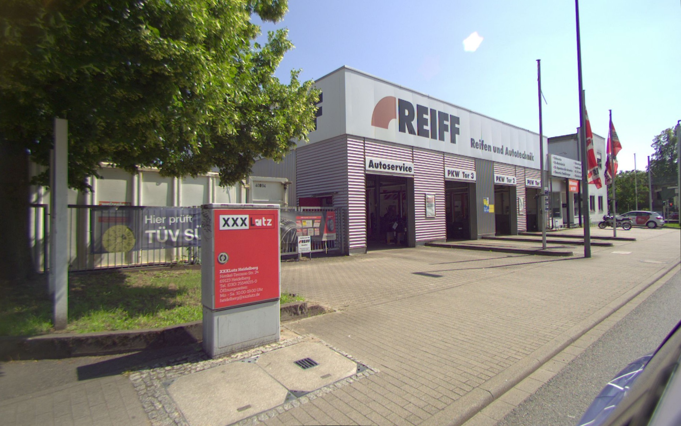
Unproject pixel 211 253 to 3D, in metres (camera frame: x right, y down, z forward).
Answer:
(-1.20, 0.41, 3.38)

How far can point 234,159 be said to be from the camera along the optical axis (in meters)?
6.71

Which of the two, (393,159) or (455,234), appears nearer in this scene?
(393,159)

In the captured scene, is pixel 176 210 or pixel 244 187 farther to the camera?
pixel 244 187

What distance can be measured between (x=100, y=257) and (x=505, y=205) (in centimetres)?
2748

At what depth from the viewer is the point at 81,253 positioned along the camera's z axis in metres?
8.14

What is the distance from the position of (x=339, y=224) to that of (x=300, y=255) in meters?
2.02

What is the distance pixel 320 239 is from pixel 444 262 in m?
4.21

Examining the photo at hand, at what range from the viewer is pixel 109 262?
8469 millimetres

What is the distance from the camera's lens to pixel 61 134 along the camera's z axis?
4.24 meters

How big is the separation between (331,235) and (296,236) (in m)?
1.53

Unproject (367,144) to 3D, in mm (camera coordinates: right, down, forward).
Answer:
(1232, -2370, 13521)

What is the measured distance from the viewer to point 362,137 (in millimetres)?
13331

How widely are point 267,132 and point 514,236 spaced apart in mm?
16573

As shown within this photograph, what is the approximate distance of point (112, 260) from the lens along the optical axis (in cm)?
847

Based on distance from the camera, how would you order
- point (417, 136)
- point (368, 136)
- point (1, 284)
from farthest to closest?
point (417, 136) → point (368, 136) → point (1, 284)

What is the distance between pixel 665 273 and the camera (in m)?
8.37

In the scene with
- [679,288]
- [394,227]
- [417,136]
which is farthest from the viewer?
[394,227]

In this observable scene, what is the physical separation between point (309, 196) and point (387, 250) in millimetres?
3815

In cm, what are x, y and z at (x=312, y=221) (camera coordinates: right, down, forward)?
(-80, 41, 1200)

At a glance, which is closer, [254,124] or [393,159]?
[254,124]

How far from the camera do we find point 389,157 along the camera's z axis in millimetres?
14346

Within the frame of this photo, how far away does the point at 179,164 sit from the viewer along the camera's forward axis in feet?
24.9
